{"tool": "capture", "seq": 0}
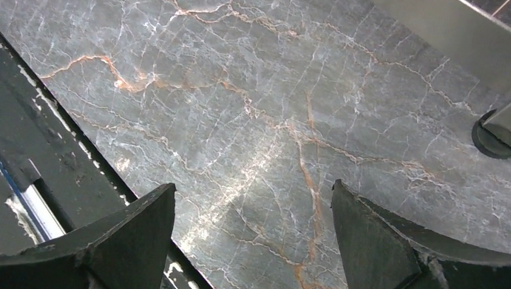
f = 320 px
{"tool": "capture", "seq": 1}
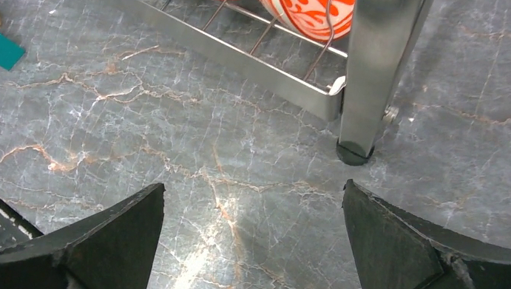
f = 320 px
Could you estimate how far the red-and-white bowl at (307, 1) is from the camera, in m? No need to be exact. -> 0.20 meters, roughly.
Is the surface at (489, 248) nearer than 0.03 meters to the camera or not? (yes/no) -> No
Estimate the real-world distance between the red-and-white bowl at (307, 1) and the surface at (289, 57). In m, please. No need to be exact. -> It's about 0.05 meters.
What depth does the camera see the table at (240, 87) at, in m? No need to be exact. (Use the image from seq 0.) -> Its depth is about 0.20 meters.
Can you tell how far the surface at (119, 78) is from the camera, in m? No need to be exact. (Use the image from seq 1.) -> 0.27 meters or so.
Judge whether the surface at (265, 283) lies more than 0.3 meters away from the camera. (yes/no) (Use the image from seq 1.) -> No
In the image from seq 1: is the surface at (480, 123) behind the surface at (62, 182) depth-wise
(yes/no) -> No
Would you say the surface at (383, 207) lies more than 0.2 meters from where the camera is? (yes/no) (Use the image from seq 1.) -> No
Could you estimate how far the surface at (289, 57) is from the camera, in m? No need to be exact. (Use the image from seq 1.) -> Approximately 0.24 meters.
